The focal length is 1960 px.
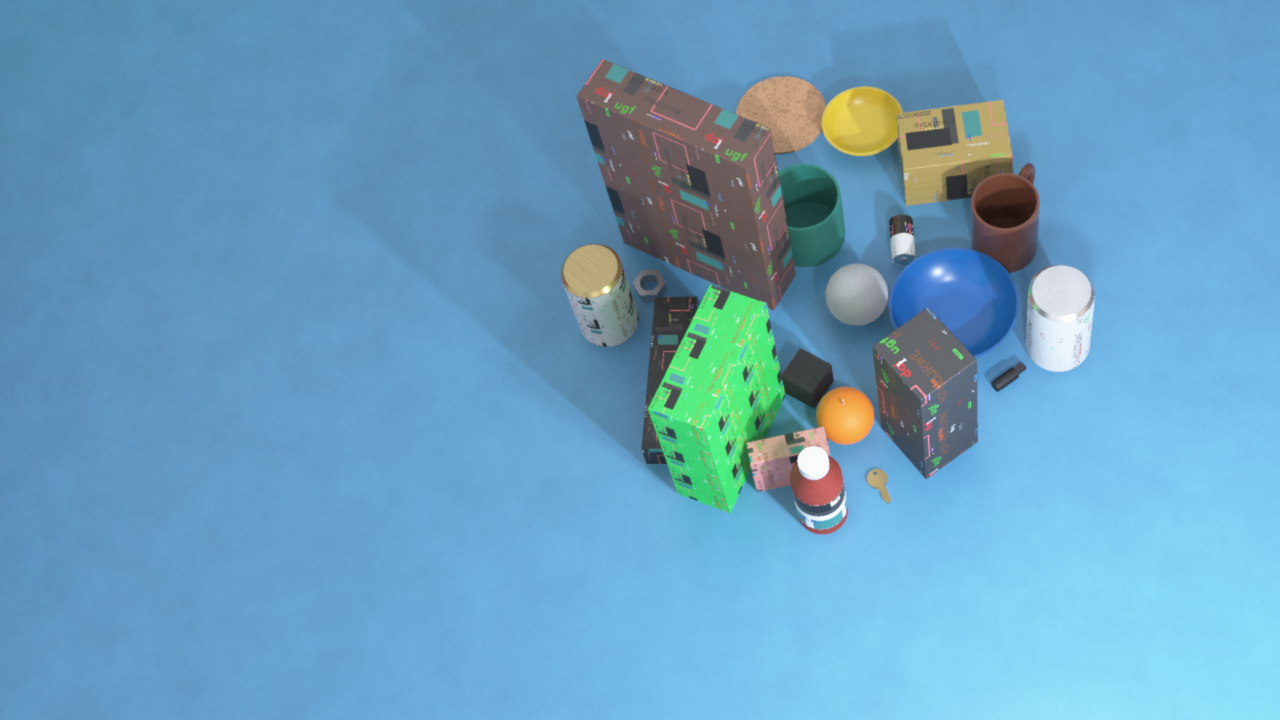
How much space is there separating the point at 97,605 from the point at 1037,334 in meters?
1.041

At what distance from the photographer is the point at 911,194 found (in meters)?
2.167

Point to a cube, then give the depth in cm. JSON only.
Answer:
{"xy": [807, 378], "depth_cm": 206.8}

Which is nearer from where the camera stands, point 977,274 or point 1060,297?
point 1060,297

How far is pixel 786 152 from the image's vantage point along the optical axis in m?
2.241

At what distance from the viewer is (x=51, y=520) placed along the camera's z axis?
85.74 inches

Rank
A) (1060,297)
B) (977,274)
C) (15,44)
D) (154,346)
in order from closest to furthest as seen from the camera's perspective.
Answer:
(1060,297) → (977,274) → (154,346) → (15,44)

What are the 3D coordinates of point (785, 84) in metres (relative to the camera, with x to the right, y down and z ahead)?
(0.169, -0.320, 2.282)

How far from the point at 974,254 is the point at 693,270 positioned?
0.308 meters

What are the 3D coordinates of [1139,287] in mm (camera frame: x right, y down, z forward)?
(534, -77, 2099)

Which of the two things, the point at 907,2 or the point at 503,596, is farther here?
the point at 907,2

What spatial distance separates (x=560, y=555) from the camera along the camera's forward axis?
2064 millimetres

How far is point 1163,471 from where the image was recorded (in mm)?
2002

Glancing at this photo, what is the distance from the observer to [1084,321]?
6.496 feet

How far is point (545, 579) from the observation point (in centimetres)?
205.4

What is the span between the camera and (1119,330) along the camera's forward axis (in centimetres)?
208.0

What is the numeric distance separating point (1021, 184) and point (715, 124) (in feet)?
1.220

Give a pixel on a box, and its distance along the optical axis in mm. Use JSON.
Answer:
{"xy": [781, 456], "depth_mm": 1996}

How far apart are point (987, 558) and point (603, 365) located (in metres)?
0.469
